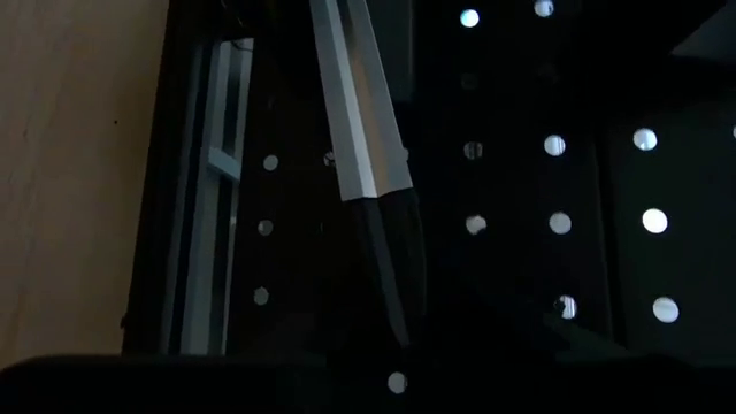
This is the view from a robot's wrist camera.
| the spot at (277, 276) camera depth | 16.7 cm |
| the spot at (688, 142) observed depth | 13.6 cm |
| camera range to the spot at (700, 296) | 12.8 cm |
